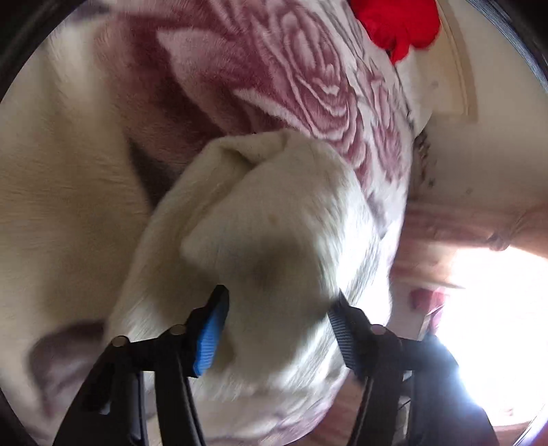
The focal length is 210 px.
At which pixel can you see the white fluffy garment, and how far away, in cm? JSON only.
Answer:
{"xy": [274, 219], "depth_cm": 11.1}

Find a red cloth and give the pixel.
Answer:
[397, 24]

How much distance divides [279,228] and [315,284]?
0.037 meters

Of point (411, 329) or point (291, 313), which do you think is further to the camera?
point (411, 329)

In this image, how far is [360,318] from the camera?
0.087 meters

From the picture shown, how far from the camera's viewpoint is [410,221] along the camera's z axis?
4.841 feet

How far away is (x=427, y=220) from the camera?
1369 mm

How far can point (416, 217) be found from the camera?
1457mm

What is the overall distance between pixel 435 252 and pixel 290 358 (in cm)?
160.9

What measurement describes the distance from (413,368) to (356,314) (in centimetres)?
4.2

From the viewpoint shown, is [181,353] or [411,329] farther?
[411,329]

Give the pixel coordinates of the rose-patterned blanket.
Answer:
(274, 79)

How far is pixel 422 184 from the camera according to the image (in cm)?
133.5

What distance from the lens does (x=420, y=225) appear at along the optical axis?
1.398m

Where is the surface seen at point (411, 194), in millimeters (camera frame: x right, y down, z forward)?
(1142, -322, 1505)

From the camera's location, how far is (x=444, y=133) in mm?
1102

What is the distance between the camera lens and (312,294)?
11.2 cm

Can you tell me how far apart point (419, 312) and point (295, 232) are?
5.081 feet

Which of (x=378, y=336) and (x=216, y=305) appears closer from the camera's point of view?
(x=378, y=336)

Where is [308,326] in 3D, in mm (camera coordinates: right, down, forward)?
(19, 55, 114)
